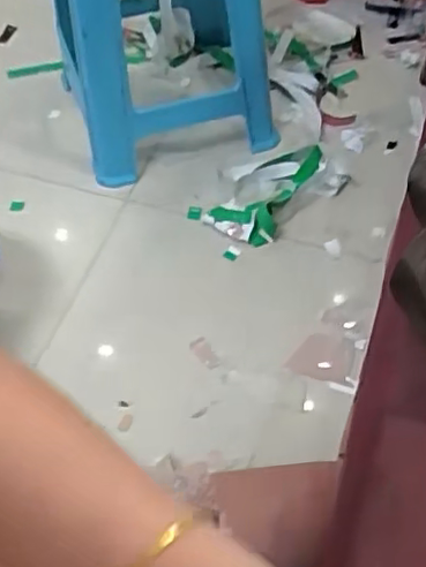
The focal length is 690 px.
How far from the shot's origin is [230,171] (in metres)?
1.38

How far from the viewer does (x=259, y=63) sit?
4.299 feet

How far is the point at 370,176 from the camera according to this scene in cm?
140.8

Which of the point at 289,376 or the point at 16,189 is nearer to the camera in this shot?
the point at 289,376

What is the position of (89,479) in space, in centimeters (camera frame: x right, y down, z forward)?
(-4.4, 7.1, 24.9)

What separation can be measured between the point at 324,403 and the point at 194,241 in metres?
0.41

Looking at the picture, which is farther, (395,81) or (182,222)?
(395,81)

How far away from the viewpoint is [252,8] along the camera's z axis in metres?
1.21

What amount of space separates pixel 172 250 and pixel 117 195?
0.568 feet

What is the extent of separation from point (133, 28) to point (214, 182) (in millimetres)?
450

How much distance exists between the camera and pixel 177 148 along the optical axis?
4.744 ft

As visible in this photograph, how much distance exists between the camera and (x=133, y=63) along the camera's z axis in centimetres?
161.3

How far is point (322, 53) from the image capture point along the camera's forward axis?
159.4cm

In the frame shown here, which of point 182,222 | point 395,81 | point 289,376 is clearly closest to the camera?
point 289,376

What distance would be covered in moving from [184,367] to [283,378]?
0.17 meters

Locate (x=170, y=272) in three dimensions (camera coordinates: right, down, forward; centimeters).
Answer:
(-7.5, -1.6, 129.7)

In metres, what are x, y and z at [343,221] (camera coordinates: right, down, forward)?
(0.270, -0.124, 1.414)

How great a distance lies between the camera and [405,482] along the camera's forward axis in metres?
0.32

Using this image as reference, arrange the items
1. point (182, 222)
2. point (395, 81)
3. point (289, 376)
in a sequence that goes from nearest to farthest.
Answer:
point (289, 376) → point (182, 222) → point (395, 81)

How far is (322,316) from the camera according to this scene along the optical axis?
120.1 centimetres

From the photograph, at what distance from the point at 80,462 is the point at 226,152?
1233 mm

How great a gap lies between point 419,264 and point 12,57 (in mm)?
1449
